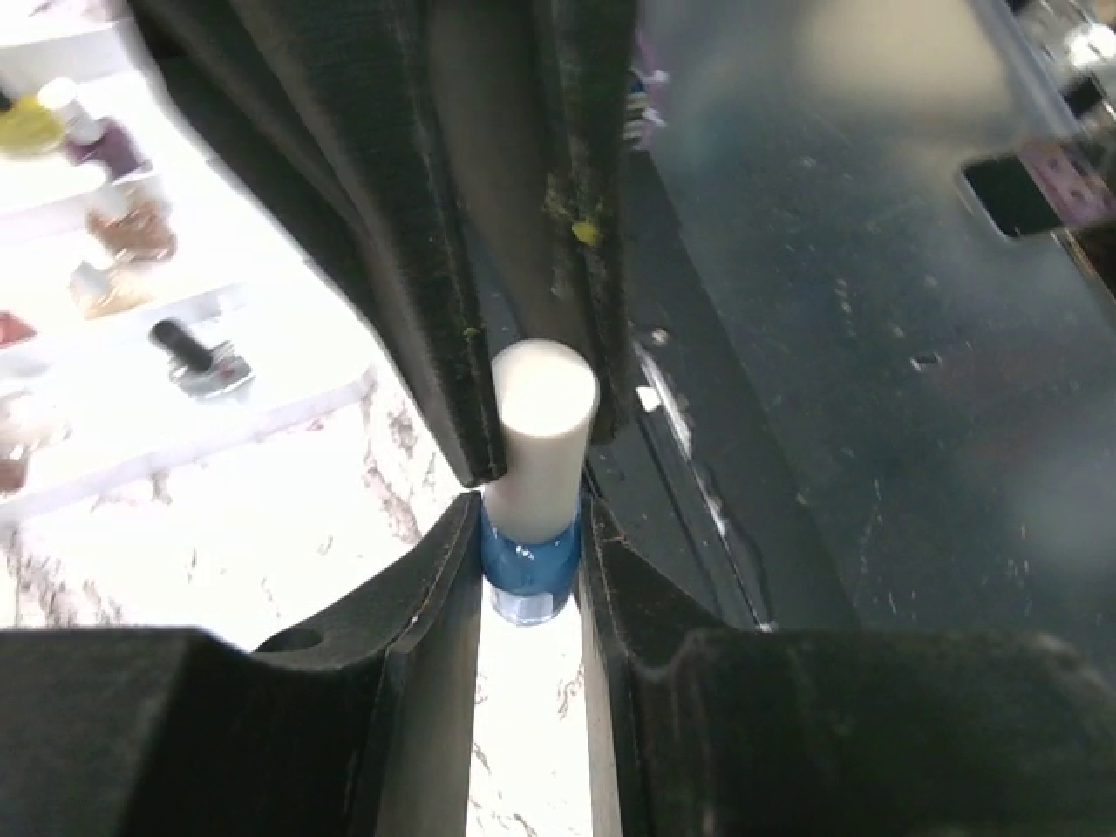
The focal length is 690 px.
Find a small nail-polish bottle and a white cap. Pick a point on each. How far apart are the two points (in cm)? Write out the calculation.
Small nail-polish bottle: pixel (133, 231), depth ~ 38.0 cm
White cap: pixel (548, 393), depth ~ 8.8 cm
Difference in the image plane ~ 26.2 cm
Depth difference = 38.0 - 8.8 = 29.2 cm
Total distance = sqrt(difference in the image plane**2 + depth difference**2) = sqrt(26.2**2 + 29.2**2) = 39.2 cm
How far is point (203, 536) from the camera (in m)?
0.373
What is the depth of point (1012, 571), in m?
0.450
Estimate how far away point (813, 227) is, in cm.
49.8
